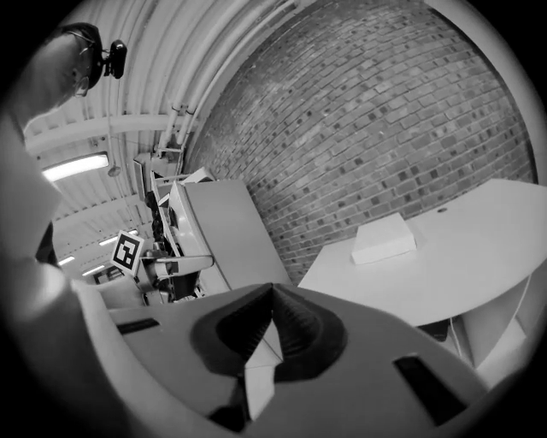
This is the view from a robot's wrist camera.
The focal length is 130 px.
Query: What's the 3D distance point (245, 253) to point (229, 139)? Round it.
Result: That's roughly 110 cm.
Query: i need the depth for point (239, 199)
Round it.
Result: About 96 cm.
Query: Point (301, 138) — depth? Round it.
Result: It's 75 cm away.
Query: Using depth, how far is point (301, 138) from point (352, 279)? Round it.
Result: approx 83 cm
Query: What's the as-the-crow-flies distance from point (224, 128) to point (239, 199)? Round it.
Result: Looks like 83 cm.
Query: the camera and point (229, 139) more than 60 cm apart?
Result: Yes
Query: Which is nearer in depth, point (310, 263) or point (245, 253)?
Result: Point (245, 253) is nearer.
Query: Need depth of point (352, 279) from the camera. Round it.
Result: 40 cm, roughly.
